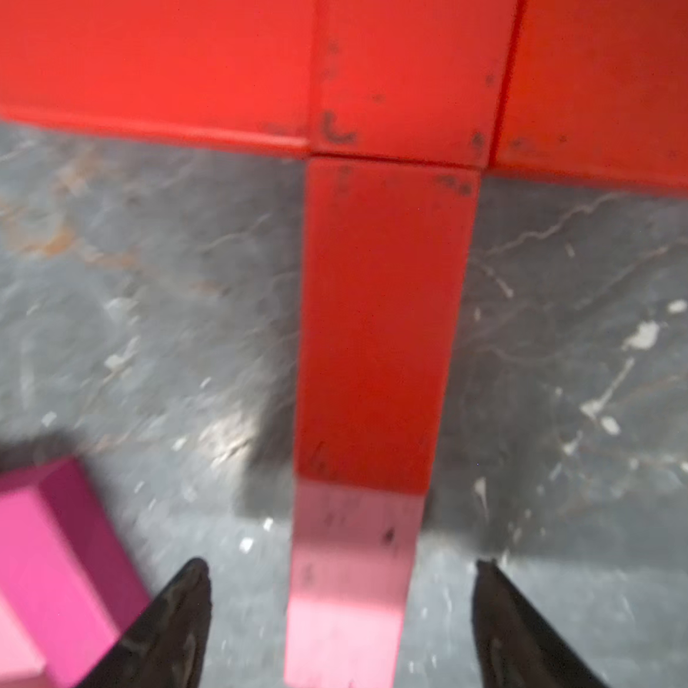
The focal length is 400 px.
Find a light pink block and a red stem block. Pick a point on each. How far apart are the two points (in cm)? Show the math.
Light pink block: at (343, 612), depth ≈ 9.9 cm
Red stem block: at (383, 317), depth ≈ 7.6 cm
Difference across the image ≈ 6.7 cm
Depth difference = 9.9 - 7.6 = 2.3 cm
Total distance = √(difference across the image² + depth difference²) = √(6.7² + 2.3²) = 7.1 cm
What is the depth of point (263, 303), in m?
0.094
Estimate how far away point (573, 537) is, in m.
0.102
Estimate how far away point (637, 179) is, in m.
0.067
